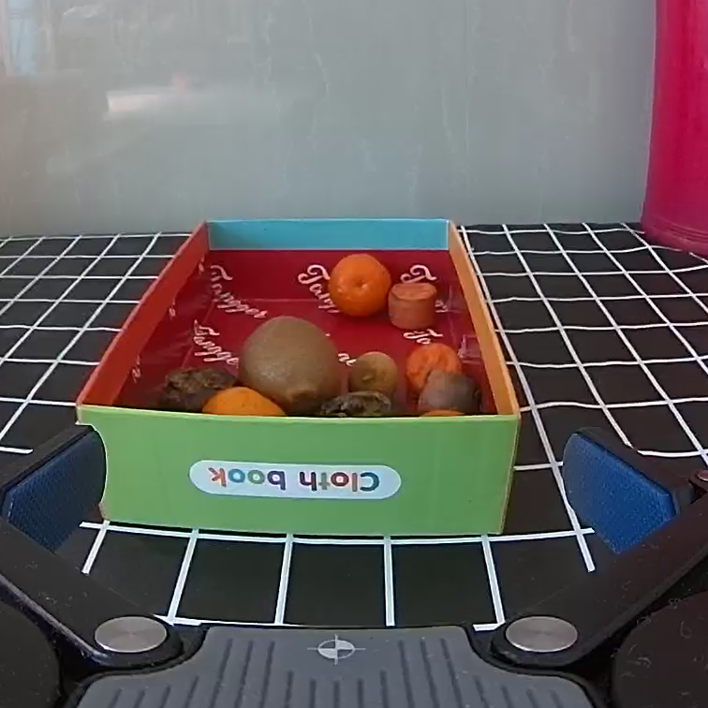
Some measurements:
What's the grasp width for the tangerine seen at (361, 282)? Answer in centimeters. 3.8 centimeters
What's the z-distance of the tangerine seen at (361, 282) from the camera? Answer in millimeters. 438 millimeters
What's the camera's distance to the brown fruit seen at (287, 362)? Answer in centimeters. 32.0 centimeters
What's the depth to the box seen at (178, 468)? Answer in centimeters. 25.4 centimeters
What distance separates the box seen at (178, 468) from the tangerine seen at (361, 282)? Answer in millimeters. 210 millimeters
